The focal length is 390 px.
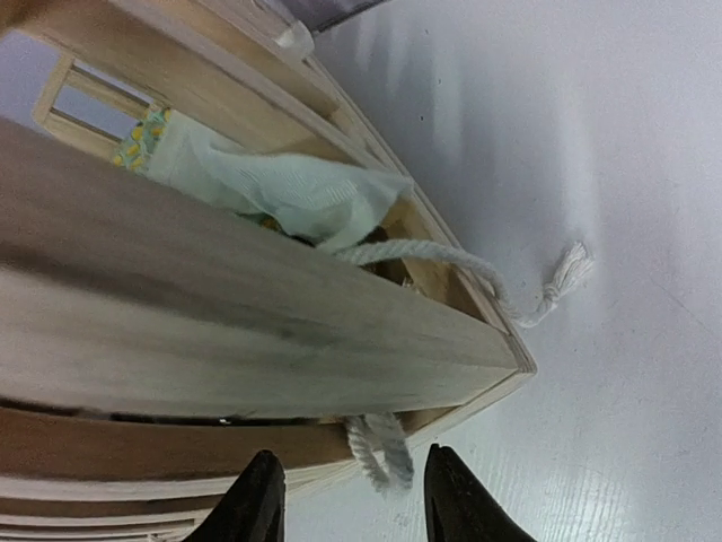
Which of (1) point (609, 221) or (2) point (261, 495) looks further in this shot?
(1) point (609, 221)

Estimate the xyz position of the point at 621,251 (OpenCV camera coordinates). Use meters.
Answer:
(0.164, -0.013, 0.198)

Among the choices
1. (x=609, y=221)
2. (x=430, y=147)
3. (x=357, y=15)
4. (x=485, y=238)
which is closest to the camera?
(x=609, y=221)

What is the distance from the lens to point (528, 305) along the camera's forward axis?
0.752 ft

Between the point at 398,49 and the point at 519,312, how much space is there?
0.310m

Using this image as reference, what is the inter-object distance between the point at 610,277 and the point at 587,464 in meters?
0.113

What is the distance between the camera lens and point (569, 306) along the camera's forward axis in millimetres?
212

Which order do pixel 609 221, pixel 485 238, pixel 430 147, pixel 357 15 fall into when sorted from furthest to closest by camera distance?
pixel 357 15 > pixel 430 147 > pixel 485 238 > pixel 609 221

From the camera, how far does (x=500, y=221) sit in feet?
0.840

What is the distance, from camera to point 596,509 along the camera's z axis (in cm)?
16.5

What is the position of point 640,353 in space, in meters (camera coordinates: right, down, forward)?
(0.165, 0.047, 0.177)

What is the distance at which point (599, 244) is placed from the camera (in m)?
0.208

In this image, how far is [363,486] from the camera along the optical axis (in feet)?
0.865

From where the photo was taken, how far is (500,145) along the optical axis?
270mm

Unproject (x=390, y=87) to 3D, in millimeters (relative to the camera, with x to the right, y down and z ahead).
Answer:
(38, -188, 363)

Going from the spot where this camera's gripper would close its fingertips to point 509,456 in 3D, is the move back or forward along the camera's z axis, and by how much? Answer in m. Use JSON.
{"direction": "forward", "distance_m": 0.114}

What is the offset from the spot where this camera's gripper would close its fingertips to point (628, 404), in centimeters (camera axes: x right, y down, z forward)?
(15.7, 2.5, 7.9)

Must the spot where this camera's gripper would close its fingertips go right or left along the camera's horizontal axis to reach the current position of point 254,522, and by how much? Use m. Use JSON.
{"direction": "left", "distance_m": 0.021}

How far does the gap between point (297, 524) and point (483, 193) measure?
0.318 metres

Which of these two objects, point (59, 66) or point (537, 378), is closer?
point (537, 378)

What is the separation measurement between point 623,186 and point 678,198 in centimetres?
3.9

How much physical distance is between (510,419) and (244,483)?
193mm

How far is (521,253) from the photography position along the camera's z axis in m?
0.241

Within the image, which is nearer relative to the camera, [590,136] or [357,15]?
[590,136]

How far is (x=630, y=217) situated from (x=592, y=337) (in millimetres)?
79

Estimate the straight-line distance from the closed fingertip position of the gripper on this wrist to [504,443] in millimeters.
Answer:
162

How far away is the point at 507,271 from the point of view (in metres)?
0.244
